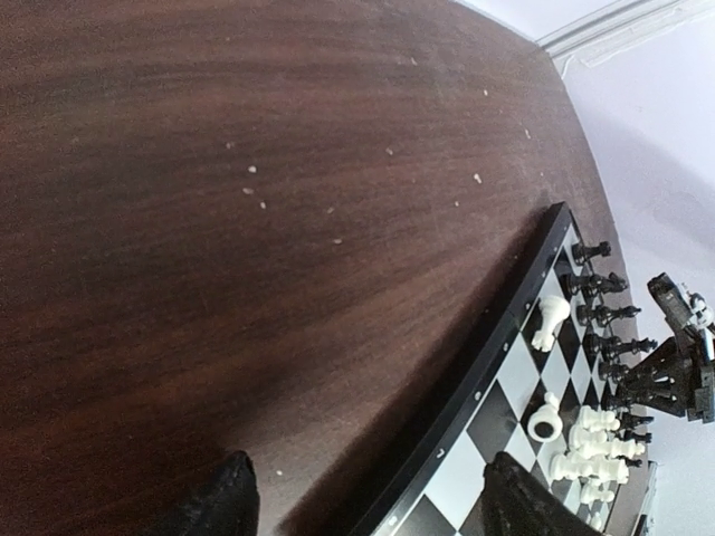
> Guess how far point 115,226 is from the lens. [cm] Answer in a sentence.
Point 115,226 sits about 9.0 cm away.
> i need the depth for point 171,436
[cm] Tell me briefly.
Approximately 9.0 cm.
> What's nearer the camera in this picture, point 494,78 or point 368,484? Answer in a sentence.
Point 368,484 is closer to the camera.
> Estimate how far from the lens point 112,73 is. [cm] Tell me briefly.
Looks like 9.1 cm.
